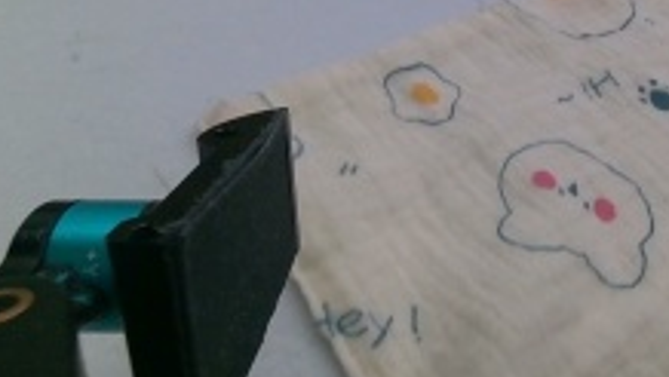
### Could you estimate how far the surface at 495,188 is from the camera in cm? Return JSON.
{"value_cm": 20.4}

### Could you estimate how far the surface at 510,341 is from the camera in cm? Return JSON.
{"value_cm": 17.1}

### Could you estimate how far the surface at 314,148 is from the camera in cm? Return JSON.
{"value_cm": 21.1}

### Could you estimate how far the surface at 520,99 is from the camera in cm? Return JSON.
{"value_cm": 23.2}

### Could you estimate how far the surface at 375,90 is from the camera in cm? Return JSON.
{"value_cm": 23.1}

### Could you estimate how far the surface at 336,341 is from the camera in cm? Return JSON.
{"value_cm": 17.0}

